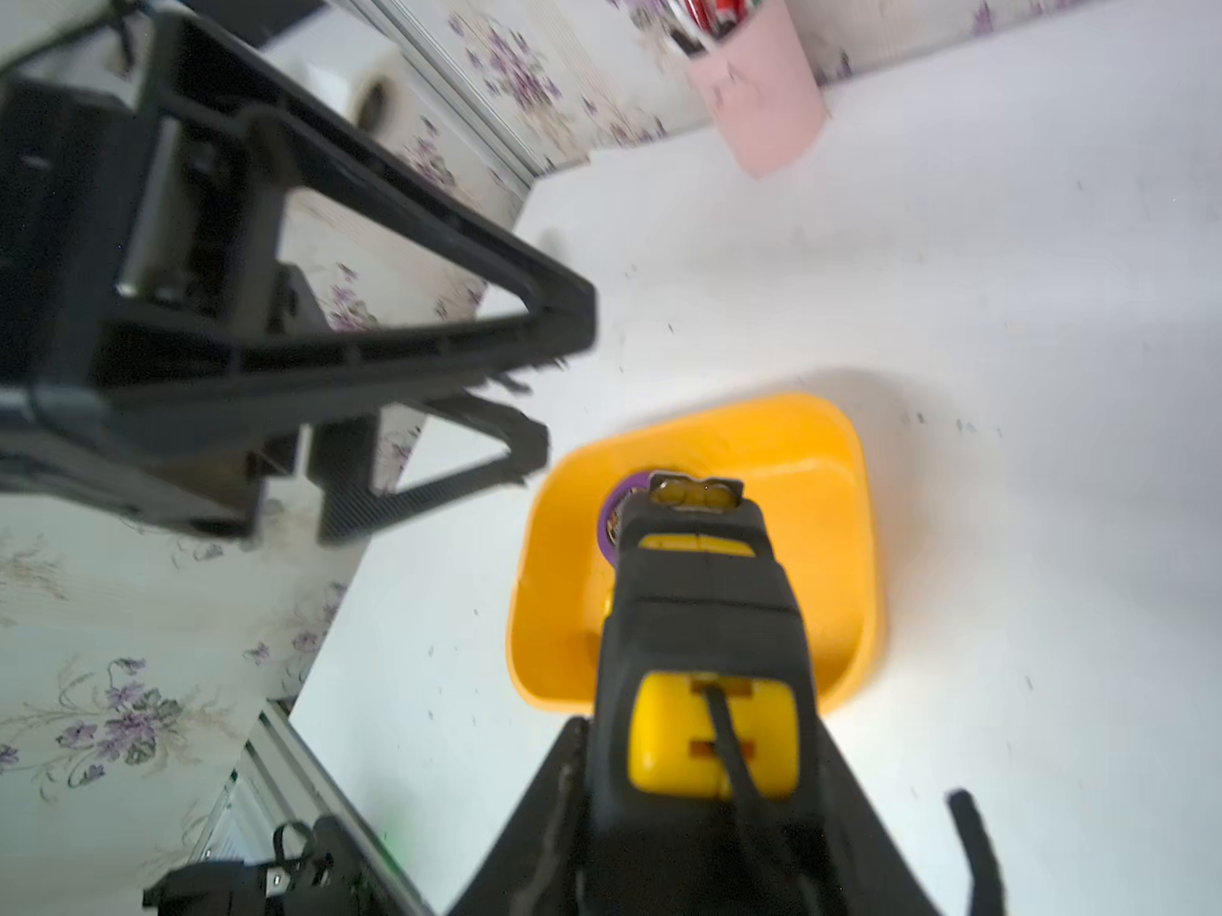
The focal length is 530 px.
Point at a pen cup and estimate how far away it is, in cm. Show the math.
Pixel: (751, 78)
Opposite edges: (734, 30), (803, 151)
Span in pixels = √((803 - 734)² + (151 - 30)²) = 139 px
Real span ≈ 11.2 cm
Distance from the camera = focal length · real span / span in pixels = 530 · 11.2 / 139 = 42.7 cm
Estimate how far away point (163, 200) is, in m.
0.084
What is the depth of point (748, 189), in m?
0.505
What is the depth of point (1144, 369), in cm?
27.5
